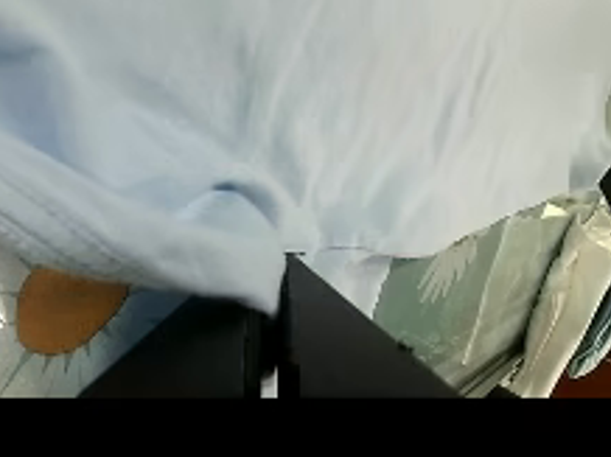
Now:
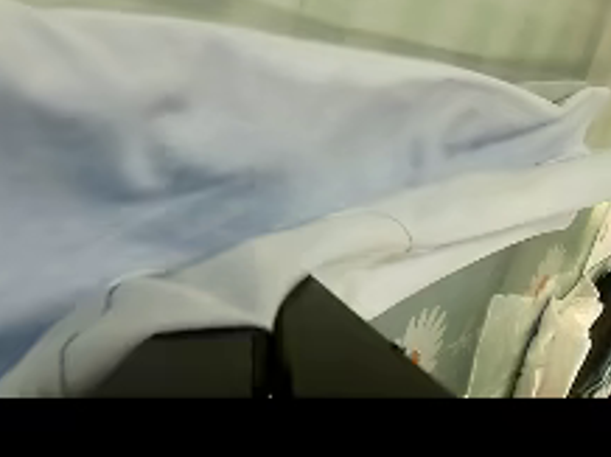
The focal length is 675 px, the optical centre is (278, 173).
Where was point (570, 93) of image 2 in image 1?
out of view
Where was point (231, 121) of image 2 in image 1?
out of view
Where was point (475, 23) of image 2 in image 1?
out of view
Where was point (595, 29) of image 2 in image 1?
out of view
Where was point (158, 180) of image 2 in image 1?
out of view
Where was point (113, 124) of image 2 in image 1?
out of view
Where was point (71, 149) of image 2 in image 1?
out of view
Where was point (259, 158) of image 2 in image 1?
out of view
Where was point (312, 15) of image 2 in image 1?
out of view
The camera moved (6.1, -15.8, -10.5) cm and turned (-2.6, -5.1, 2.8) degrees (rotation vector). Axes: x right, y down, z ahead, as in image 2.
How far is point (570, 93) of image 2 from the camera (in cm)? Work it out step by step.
Match in image 1: out of view, so can't triangulate
Depth by eye ≈ 58.0 cm
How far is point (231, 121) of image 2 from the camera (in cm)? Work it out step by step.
Match in image 1: out of view, so can't triangulate
Depth by eye ≈ 27.2 cm
